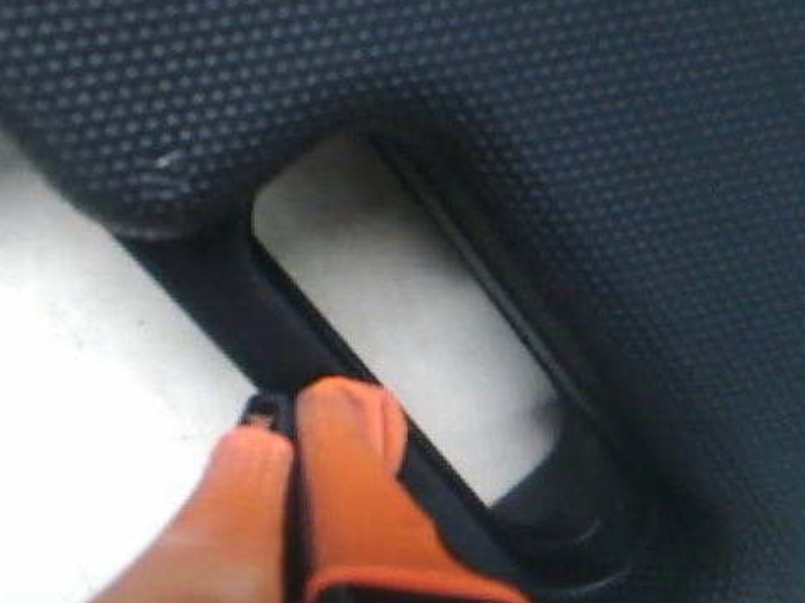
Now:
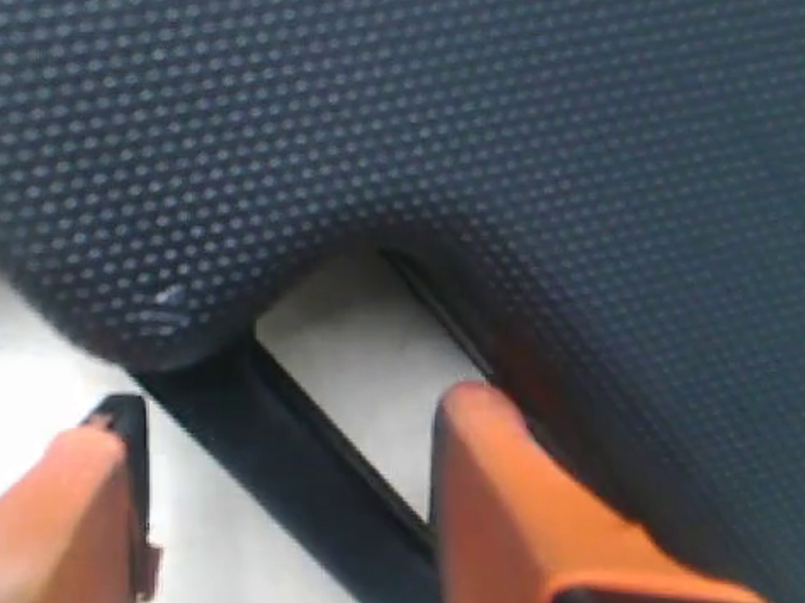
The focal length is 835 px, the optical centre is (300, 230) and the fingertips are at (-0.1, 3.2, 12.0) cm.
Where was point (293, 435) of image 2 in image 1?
[286, 322]
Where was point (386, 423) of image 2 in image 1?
[377, 332]
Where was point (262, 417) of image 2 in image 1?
[253, 296]
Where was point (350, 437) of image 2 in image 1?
[345, 339]
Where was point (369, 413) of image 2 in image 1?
[360, 320]
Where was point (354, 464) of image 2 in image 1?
[351, 361]
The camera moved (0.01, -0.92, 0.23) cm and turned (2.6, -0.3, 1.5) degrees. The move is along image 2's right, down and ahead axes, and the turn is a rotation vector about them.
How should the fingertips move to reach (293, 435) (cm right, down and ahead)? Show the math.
In image 1: (286, 322)
Lens distortion: small
Corrected for the turn = (286, 322) rotated by (-2.6, 0.3, -1.5) degrees = (293, 361)
Disparity in y = 361 - 435 = -74 px
Pixels from centre = 361 - 230 = 131 px
Depth = (focal length * move down - pixels from centre * move ahead) / disparity = (835 * (-0.92) - 131 * 0.23) / (-74) = (-768.2 - 30.13) / (-74) = -798.33 / (-74) = 10.8 cm
Right of the camera = (x - centre x) * depth / focal length = (293 - 300) * 10.8 / 835 = -0.1 cm
Down from the camera = (y - centre y) * depth / focal length = (435 - 230) * 10.8 / 835 = 2.7 cm
Offset = (right, down, depth) - fingertips = (-0.1, 2.7, 10.8) - (-0.1, 3.2, 12.0) = (0.0, -0.5, -1.2) cm
Is that point where the fingertips would close? yes
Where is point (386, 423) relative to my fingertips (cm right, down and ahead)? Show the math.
In image 1: (377, 332)
Lens distortion: small
Corrected for the turn = (377, 332) rotated by (-2.6, 0.3, -1.5) degrees = (385, 369)
Disparity in y = 369 - 423 = -54 px
Pixels from centre = 369 - 230 = 139 px
Depth = (focal length * move down - pixels from centre * move ahead) / disparity = (835 * (-0.92) - 139 * 0.23) / (-54) = (-768.2 - 31.97) / (-54) = -800.17 / (-54) = 14.8 cm
Right of the camera = (x - centre x) * depth / focal length = (386 - 300) * 14.8 / 835 = 1.5 cm
Down from the camera = (y - centre y) * depth / focal length = (423 - 230) * 14.8 / 835 = 3.4 cm
Offset = (right, down, depth) - fingertips = (1.5, 3.4, 14.8) - (-0.1, 3.2, 12.0) = (1.6, 0.2, 2.8) cm
Is that point where the fingertips would close? no
